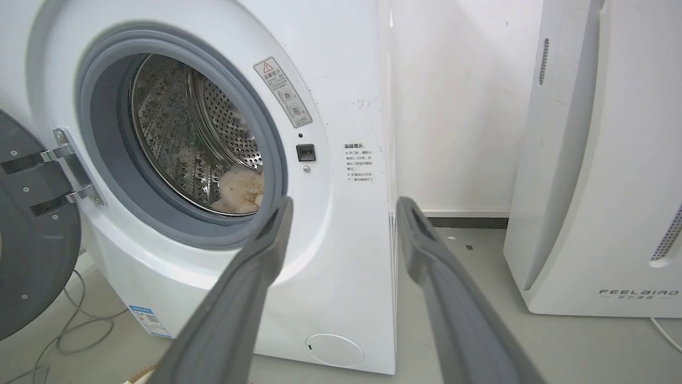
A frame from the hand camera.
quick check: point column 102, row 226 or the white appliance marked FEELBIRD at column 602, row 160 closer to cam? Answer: the white appliance marked FEELBIRD at column 602, row 160
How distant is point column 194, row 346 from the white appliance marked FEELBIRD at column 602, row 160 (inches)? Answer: 21.4 inches
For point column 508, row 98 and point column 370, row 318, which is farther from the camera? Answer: point column 508, row 98
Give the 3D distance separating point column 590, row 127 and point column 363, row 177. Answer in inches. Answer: 14.5 inches
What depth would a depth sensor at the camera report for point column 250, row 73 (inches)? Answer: 11.6 inches
